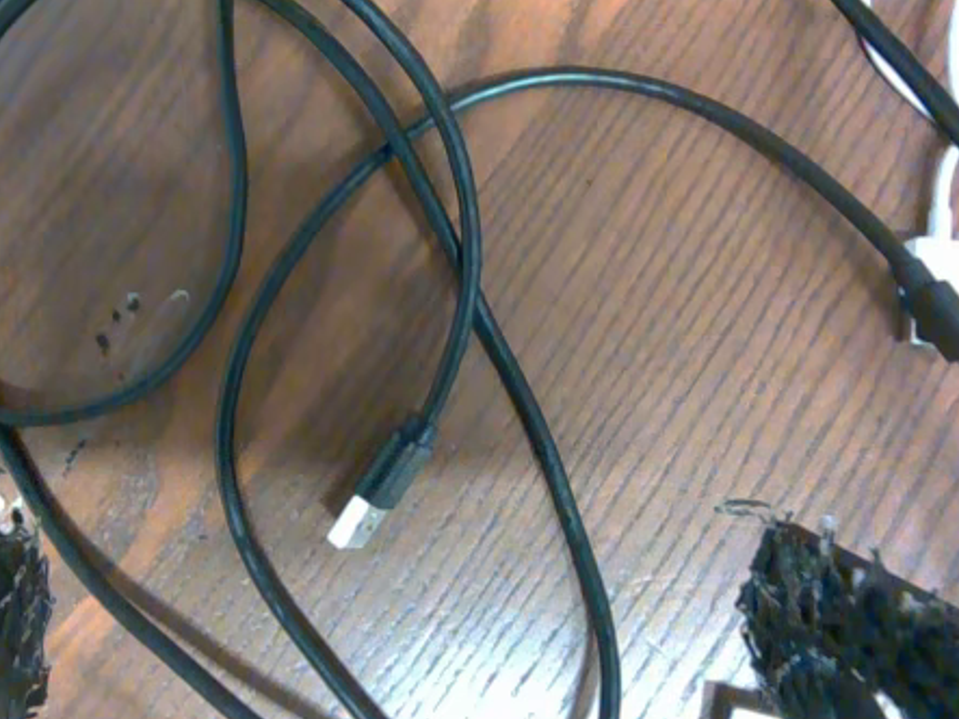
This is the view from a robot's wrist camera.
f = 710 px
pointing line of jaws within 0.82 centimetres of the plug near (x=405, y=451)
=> Nope.
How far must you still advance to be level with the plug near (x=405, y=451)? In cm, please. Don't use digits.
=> Six centimetres.
